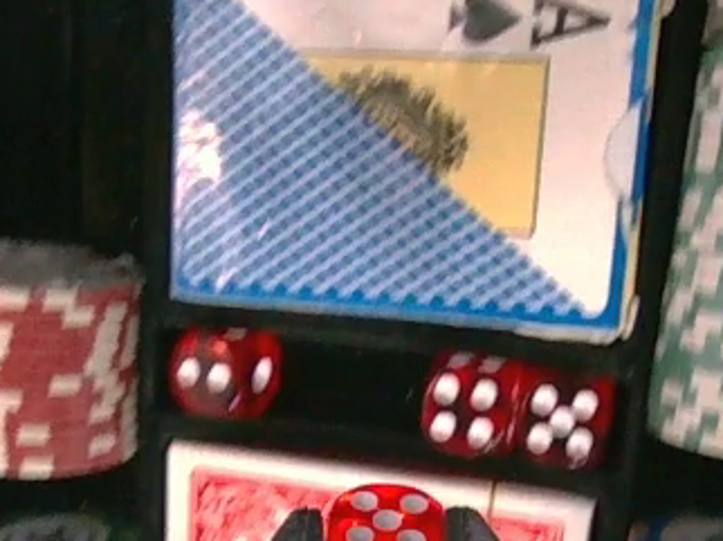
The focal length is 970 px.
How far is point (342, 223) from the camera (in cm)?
18.7
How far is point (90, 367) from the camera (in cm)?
19.4
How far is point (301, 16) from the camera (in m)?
0.180
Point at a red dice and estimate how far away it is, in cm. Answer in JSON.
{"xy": [223, 364], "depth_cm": 19.9}
